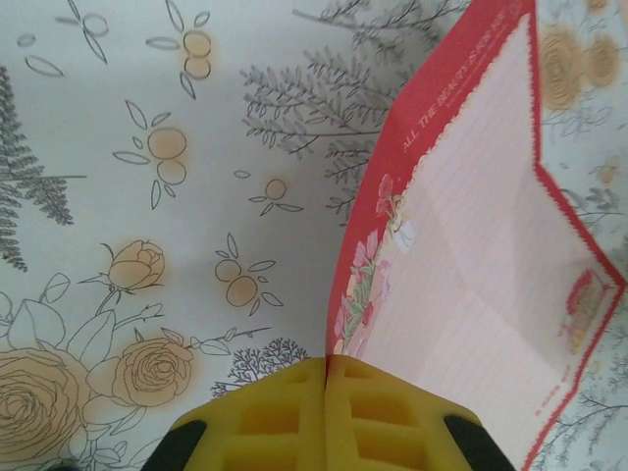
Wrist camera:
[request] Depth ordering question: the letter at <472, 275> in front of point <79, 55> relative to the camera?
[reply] No
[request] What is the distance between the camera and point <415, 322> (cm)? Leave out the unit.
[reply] 18.7
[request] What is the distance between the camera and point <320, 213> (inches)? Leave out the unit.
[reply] 6.4
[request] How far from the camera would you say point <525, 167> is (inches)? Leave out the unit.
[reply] 8.3
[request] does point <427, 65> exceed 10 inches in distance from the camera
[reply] No
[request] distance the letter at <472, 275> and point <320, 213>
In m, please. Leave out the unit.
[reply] 0.094
